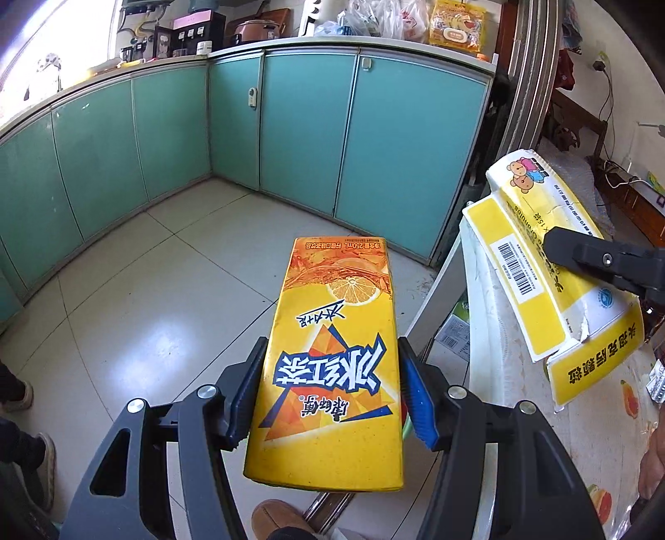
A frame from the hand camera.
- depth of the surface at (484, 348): 18.1 cm
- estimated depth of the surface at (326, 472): 6.3 cm
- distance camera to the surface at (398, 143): 71.0 cm
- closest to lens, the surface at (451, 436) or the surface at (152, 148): The surface at (451, 436)
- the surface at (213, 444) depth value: 5.2 cm
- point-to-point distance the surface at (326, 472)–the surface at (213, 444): 3.5 cm
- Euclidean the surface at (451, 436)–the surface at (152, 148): 138.1 cm
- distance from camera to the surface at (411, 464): 44.3 cm
